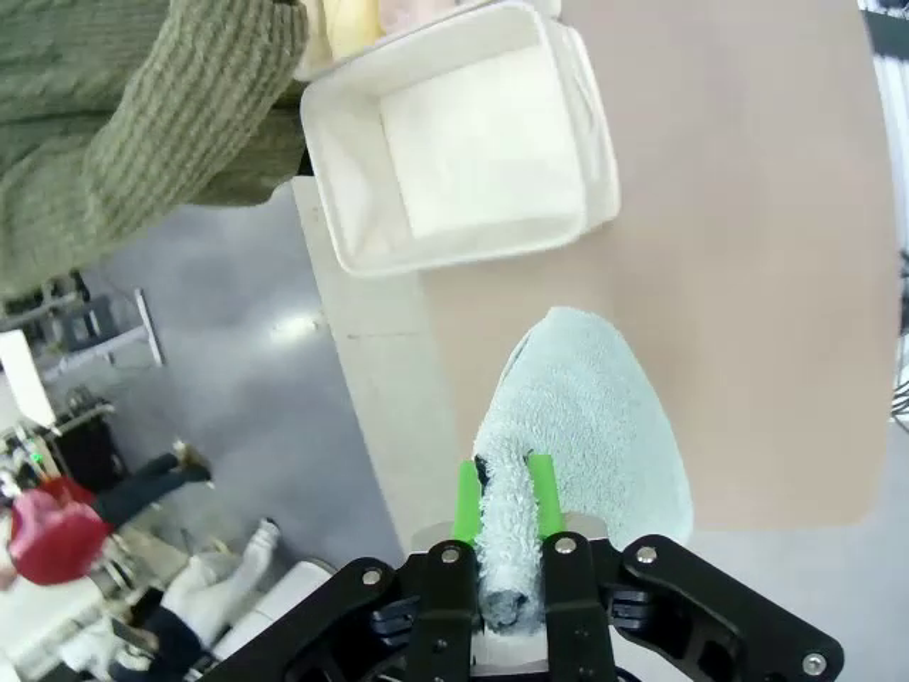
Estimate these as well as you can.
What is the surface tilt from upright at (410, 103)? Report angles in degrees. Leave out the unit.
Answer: 88
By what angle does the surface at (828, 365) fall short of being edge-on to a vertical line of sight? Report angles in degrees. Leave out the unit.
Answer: 90
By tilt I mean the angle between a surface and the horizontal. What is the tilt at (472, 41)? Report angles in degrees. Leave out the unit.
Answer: 86
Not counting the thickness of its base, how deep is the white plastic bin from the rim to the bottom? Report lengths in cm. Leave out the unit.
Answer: 14
